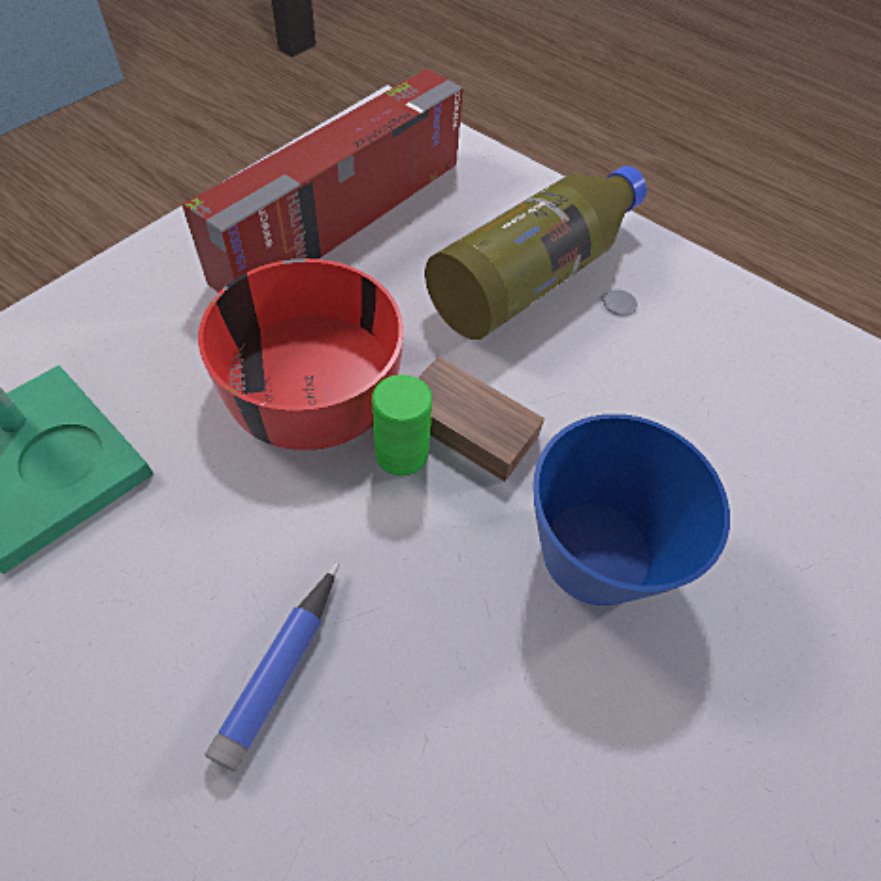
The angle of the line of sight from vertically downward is 33 deg.
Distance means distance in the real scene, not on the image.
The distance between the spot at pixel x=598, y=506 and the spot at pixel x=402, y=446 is 0.114 m.
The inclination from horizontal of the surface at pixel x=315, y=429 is 85 deg.
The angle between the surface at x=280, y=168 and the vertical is 90 deg.
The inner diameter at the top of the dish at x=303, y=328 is 0.105 m.
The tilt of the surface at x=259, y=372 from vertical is 90 deg.
